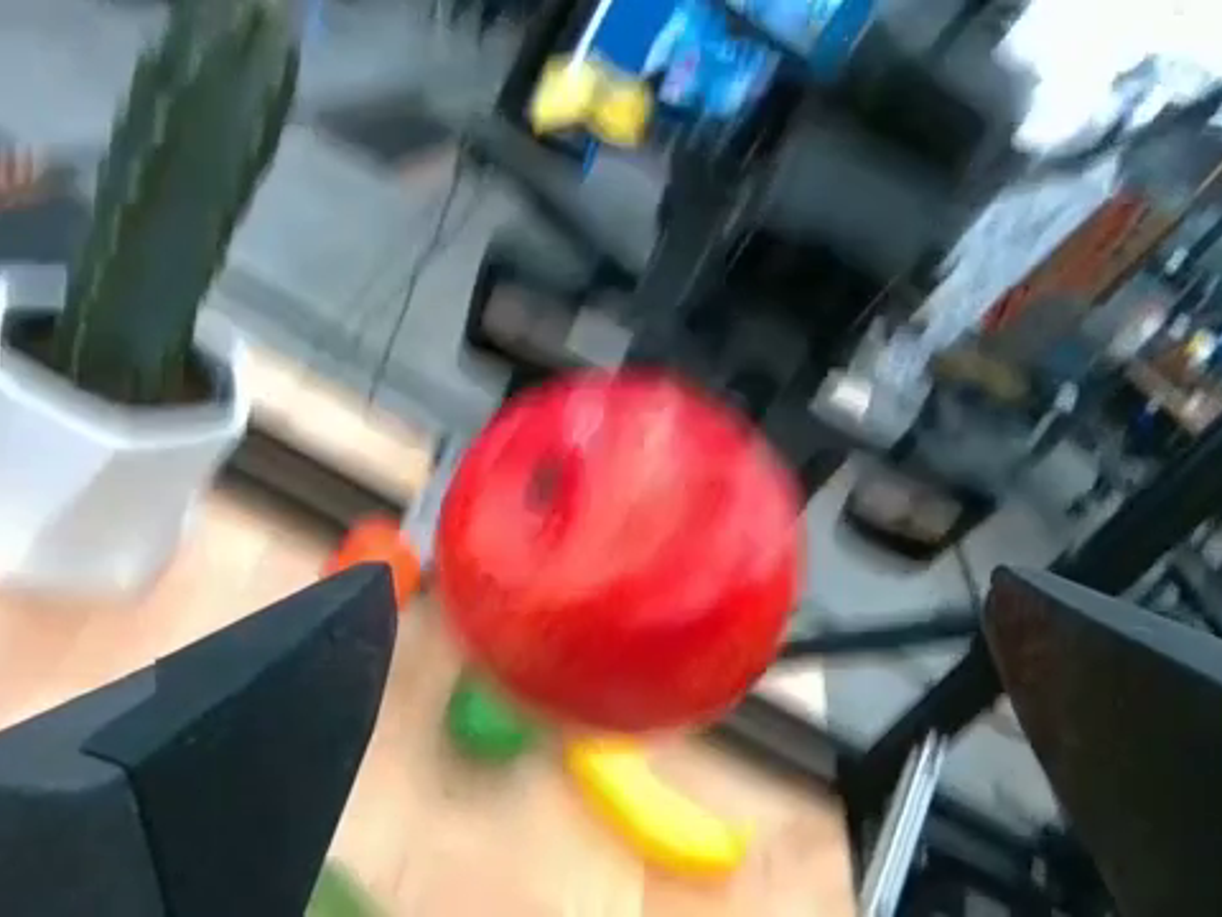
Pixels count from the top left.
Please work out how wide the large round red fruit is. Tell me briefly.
7.4 centimeters wide.

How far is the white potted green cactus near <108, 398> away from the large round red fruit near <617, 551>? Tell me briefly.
About 39.3 centimeters.

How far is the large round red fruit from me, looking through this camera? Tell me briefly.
I'd say 15.5 centimeters.

